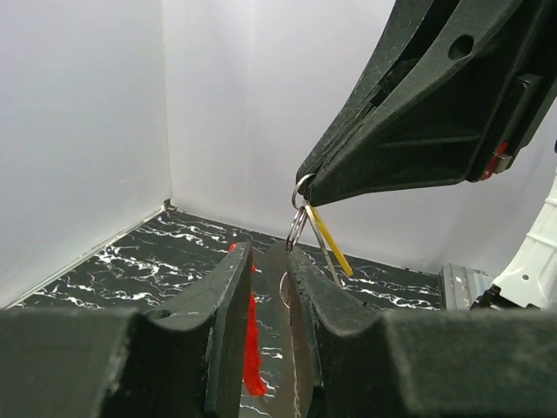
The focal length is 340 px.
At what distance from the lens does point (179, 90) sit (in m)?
0.86

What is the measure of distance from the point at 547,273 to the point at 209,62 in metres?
0.75

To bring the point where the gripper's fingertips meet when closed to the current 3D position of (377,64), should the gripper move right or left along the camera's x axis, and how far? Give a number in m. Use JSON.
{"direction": "right", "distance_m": 0.047}

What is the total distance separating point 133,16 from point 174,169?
38.2cm

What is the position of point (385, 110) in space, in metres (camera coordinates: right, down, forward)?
(0.045, -0.040, 0.135)

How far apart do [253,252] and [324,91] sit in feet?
1.24

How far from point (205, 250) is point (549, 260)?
612mm

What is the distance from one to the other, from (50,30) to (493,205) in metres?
0.90

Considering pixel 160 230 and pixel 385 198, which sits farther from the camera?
pixel 160 230

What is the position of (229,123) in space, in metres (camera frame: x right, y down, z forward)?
(-0.105, -0.217, 0.840)

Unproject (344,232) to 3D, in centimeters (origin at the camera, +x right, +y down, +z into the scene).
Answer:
(17.7, 5.1, 83.9)

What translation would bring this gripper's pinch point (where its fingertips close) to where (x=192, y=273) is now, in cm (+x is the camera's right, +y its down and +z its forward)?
(-16.0, 10.9, 54.7)

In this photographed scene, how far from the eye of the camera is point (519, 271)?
17.30 inches

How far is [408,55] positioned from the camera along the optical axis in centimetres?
14.1

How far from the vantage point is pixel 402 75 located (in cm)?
14.2

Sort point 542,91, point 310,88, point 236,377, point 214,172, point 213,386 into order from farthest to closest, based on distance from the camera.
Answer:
point 214,172 → point 310,88 → point 542,91 → point 236,377 → point 213,386

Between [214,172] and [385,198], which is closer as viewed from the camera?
[385,198]

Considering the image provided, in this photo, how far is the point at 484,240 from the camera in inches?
28.54

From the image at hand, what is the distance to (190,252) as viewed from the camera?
766mm

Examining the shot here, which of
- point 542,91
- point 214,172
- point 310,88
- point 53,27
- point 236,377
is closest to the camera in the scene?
point 236,377

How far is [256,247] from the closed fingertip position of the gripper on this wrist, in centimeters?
64.9

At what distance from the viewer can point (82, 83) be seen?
66.2 centimetres

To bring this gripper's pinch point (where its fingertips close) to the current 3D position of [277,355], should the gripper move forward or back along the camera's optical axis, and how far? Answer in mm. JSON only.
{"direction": "forward", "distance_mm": 378}

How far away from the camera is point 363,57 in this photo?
673mm

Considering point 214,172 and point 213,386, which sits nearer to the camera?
point 213,386

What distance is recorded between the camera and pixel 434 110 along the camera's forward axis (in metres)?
0.15

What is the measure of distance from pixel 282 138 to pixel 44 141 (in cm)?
48.0
